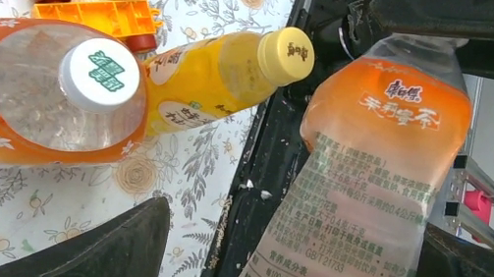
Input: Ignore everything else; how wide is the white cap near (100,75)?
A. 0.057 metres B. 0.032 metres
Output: B
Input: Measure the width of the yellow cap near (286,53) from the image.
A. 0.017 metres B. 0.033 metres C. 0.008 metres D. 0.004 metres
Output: B
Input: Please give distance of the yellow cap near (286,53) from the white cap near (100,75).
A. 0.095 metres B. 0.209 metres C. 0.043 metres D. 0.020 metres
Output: A
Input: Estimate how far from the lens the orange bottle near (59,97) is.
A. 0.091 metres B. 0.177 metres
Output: B
